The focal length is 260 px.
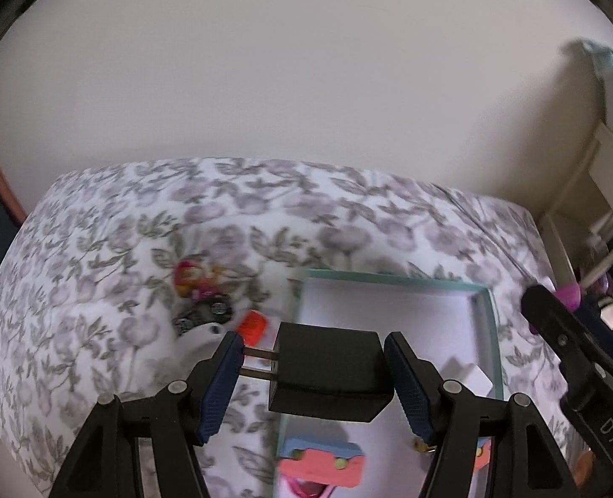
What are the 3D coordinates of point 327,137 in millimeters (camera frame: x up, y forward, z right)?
(193, 419, 35)

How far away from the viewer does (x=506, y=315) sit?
27.3 centimetres

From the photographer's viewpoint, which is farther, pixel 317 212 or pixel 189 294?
pixel 317 212

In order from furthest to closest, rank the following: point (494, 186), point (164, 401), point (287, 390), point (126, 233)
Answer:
1. point (494, 186)
2. point (126, 233)
3. point (287, 390)
4. point (164, 401)

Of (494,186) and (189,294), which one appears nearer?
(189,294)

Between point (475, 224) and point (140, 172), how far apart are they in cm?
65.8

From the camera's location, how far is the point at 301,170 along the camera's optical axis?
0.430 m

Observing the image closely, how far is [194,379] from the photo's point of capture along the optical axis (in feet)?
0.241

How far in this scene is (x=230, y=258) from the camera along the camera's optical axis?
1.067 feet

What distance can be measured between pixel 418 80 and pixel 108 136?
0.658 m

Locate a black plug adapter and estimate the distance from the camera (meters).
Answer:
(328, 374), 0.097 meters

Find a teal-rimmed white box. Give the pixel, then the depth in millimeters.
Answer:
[493,317], 242 millimeters

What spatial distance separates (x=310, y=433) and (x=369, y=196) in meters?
0.337

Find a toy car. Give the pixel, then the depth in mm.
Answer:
(205, 313), 243 mm

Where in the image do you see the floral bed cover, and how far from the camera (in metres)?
(102, 275), 0.308 metres

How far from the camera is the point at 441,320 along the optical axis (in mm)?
271

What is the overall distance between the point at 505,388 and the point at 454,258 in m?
0.196

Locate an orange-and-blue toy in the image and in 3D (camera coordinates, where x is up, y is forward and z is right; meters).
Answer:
(322, 463), at (-0.172, 0.157, 0.012)

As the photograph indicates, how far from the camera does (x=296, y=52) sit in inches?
12.33

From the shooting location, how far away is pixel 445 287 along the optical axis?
0.916 ft

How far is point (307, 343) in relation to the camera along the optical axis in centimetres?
10.7

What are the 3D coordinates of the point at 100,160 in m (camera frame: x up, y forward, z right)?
(0.248, 0.500, -0.546)
